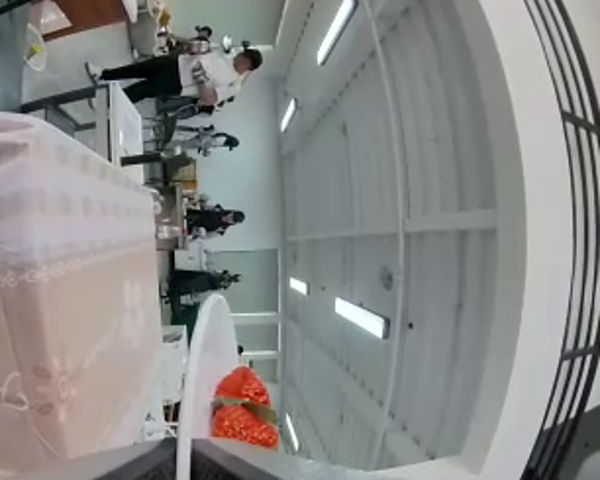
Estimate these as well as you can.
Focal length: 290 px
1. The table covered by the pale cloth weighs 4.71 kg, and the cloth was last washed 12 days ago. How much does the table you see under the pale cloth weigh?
The table weighs 4.71 kg.
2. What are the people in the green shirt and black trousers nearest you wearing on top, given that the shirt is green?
The shirt is white, not green.
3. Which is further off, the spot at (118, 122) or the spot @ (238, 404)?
spot at (118, 122)
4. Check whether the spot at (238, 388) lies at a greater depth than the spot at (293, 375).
no
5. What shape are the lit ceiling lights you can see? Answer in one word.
Rectangular
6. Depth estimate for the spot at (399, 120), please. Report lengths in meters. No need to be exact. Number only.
2.9
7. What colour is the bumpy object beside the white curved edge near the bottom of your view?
It is a bright orange-red.
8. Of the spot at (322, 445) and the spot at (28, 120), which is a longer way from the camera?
spot at (322, 445)
